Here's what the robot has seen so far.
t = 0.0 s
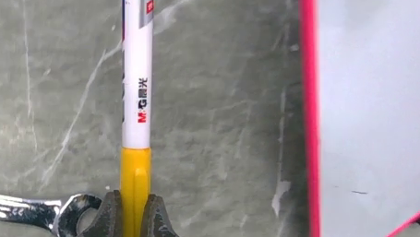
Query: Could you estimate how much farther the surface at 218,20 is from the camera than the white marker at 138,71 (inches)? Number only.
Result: 8.8
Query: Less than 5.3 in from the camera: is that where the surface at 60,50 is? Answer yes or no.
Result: No.
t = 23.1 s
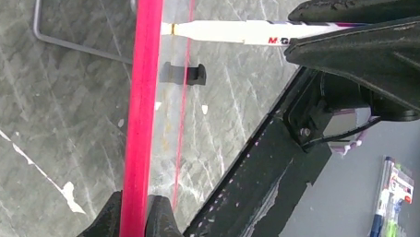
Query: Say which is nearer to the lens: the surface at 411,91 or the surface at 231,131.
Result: surface at 411,91
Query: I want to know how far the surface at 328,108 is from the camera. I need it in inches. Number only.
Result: 22.6
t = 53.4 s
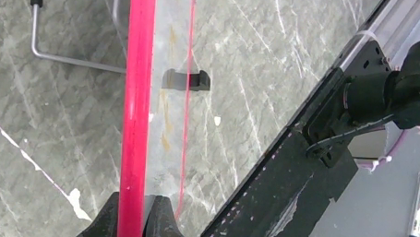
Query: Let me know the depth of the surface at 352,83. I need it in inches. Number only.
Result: 21.8
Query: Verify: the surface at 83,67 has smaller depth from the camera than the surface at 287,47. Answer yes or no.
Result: Yes.
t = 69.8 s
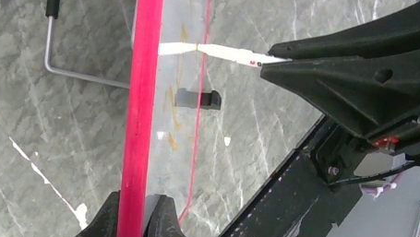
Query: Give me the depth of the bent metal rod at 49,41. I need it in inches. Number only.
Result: 12.8
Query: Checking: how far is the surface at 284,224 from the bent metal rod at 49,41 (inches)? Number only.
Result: 13.2
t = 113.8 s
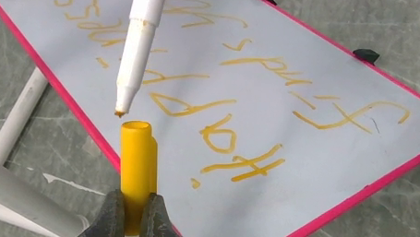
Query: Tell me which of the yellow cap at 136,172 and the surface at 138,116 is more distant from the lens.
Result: surface at 138,116
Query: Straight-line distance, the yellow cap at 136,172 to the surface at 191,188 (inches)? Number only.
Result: 4.4
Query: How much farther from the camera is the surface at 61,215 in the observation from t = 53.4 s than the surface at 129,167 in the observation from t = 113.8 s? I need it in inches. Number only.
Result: 7.6
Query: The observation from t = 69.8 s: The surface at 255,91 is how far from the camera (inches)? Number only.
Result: 18.4
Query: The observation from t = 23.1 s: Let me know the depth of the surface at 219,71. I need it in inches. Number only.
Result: 18.1
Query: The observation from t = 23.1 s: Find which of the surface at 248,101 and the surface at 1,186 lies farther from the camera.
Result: surface at 248,101
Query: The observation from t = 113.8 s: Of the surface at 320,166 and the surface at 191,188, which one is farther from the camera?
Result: surface at 320,166
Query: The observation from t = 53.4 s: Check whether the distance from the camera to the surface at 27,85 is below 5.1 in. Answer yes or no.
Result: No.
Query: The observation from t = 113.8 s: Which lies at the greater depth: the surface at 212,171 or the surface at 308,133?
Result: surface at 308,133
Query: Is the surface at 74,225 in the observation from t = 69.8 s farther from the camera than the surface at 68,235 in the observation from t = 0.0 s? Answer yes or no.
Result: Yes.
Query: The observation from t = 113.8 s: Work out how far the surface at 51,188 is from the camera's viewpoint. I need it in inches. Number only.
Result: 18.7
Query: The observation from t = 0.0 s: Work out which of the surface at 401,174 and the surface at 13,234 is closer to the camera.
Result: surface at 13,234
